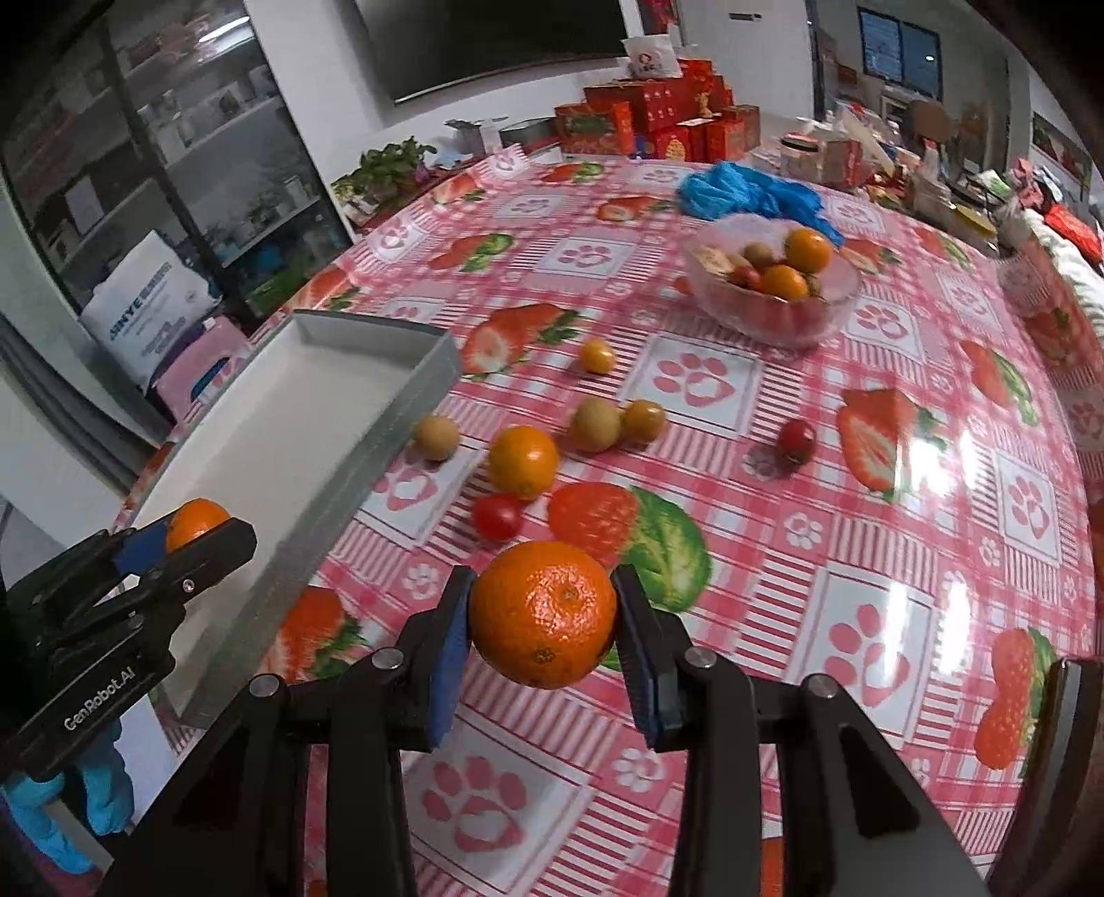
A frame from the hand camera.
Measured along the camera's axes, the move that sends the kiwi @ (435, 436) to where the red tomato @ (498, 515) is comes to 1.5 inches to the right, 1.5 inches down and 1.4 inches back.
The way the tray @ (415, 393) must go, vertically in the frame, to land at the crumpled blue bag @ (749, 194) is up.
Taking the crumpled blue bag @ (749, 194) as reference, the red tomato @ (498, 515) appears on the left side in the photo.
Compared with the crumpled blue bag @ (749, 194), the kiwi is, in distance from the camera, closer.
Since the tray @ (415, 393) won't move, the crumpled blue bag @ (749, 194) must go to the left in the image to meet it.
